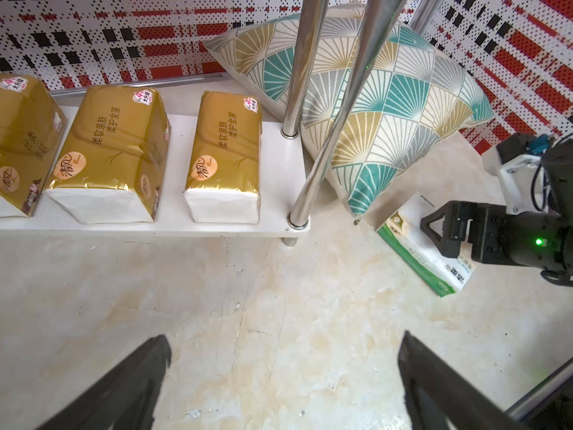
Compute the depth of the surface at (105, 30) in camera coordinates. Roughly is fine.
around 0.45 m
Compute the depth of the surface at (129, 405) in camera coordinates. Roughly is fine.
around 0.08 m
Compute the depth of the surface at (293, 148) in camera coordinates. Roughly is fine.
around 0.40 m
